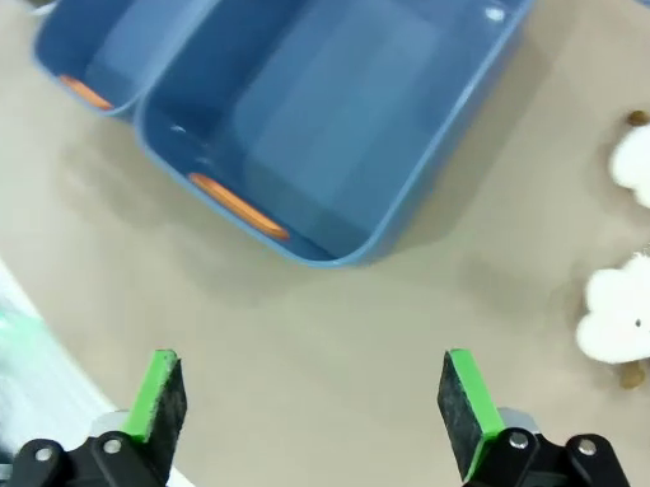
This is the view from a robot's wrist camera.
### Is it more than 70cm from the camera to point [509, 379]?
No

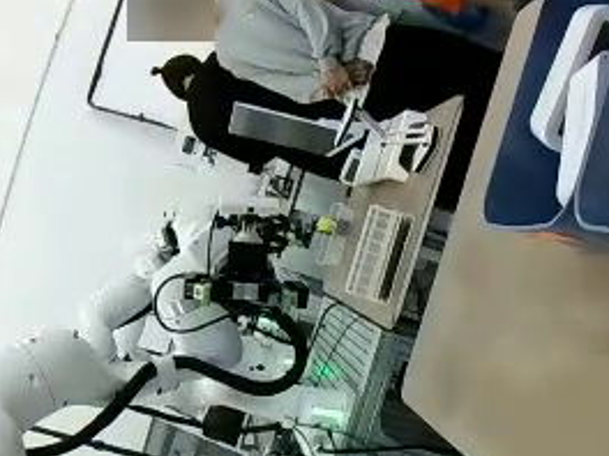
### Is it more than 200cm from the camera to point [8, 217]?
Yes

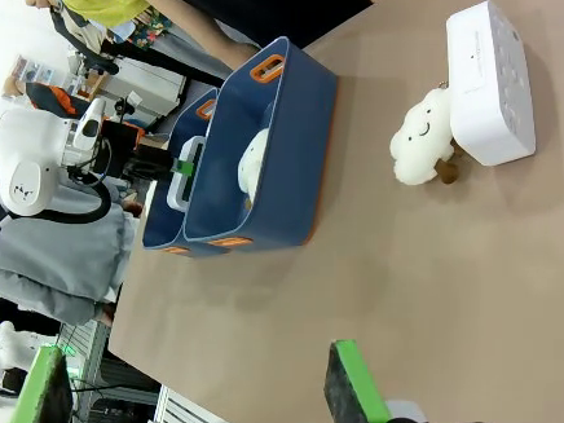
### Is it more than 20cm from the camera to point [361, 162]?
Yes

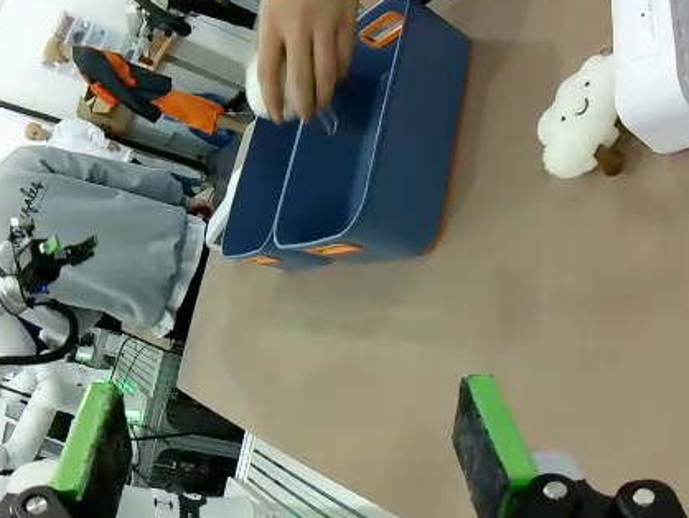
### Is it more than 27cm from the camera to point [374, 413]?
Yes

